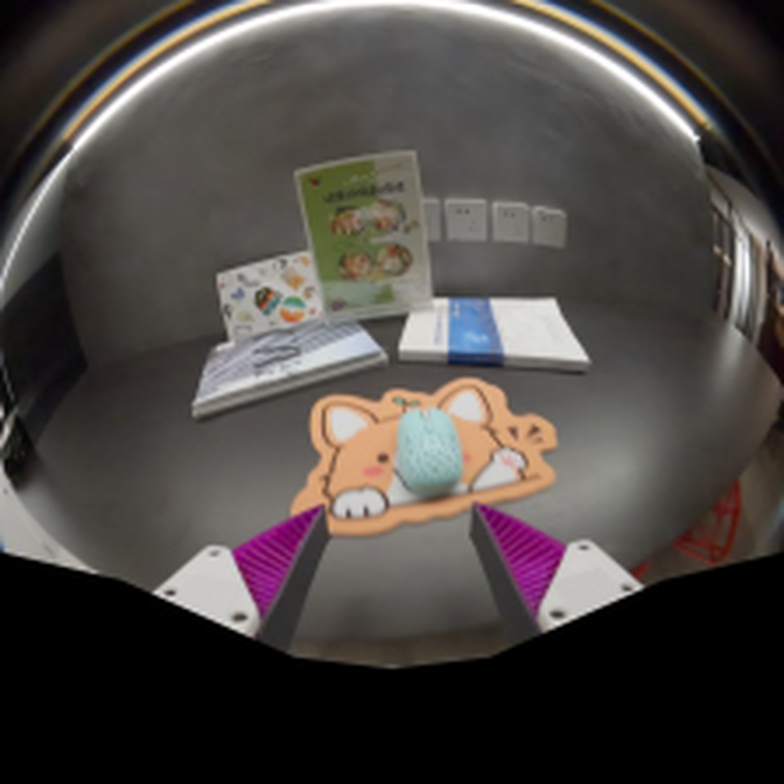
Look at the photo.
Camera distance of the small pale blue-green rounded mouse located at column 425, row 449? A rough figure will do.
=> 26 cm
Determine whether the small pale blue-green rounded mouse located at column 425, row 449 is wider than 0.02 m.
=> yes
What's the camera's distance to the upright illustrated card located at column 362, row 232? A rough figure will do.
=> 49 cm
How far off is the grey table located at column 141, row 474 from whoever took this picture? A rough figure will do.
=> 29 cm
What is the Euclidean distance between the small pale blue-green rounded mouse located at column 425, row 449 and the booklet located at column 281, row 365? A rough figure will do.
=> 29 cm
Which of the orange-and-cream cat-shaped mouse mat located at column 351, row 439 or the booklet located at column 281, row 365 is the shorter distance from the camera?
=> the orange-and-cream cat-shaped mouse mat
